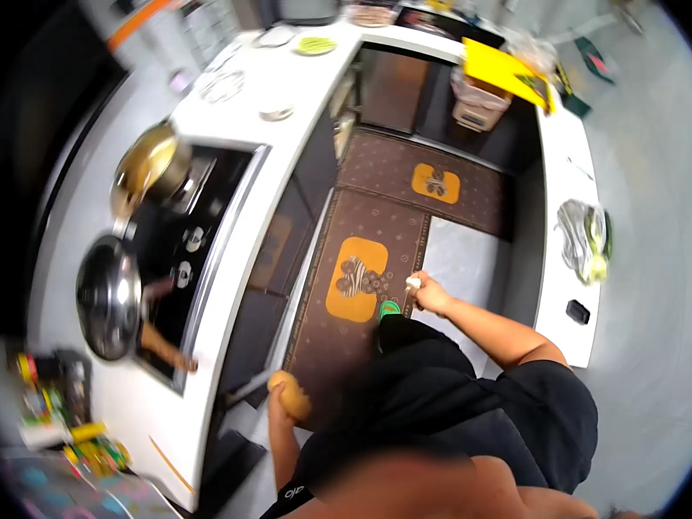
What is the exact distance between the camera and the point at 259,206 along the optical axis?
27.43 inches

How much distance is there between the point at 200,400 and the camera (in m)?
0.58

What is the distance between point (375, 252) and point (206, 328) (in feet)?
3.12

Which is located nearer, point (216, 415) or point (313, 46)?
point (216, 415)

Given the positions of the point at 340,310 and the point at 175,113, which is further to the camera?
the point at 340,310

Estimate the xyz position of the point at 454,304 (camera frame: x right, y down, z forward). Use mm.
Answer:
(196, 82, 451)

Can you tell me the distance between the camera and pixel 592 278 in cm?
54.5

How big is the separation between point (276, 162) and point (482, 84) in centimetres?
96.3

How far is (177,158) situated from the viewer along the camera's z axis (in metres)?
0.57

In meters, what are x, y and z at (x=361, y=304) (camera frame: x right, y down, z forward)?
(0.078, 0.228, 1.335)

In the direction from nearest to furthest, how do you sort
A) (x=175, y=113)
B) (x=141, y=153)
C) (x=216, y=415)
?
(x=141, y=153), (x=216, y=415), (x=175, y=113)

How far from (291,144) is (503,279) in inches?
50.11

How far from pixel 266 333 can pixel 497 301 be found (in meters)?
1.24

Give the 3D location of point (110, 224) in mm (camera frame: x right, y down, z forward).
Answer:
(-848, -127, 672)

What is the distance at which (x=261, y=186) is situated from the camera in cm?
70.3

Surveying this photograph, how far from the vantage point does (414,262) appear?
139.3 centimetres

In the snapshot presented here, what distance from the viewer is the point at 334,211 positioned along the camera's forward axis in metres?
1.46

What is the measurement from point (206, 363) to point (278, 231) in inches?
37.53

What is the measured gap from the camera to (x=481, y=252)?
4.502 ft

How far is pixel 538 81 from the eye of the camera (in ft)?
2.52

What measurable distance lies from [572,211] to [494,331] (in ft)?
1.82

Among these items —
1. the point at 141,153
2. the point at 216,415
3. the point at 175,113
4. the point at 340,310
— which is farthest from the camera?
the point at 340,310
